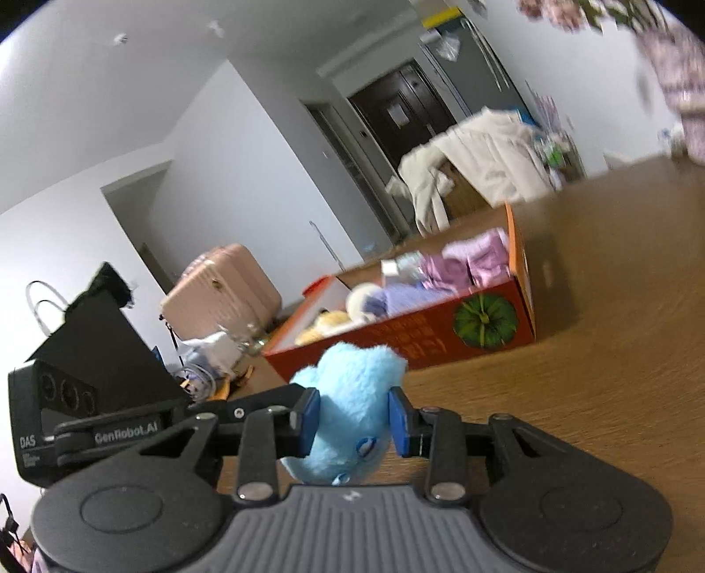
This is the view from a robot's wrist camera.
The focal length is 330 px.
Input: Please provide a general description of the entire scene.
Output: A black gripper holds a fluffy light blue object above a brown wooden surface. Behind it is an open red box containing soft items and folded fabric, with a pink suitcase to its left. The background shows a room with white walls, a dark door and a cream garment draped over a piece of furniture.
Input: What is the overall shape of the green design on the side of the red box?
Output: The green design is roughly circular.
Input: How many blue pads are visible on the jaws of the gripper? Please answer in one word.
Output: Two
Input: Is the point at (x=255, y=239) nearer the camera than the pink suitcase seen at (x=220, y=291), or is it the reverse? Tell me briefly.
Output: Should be the pink suitcase seen at (x=220, y=291).
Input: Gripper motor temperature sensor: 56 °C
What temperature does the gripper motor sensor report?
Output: The gripper motor sensor reports a temperature of 56 °C.
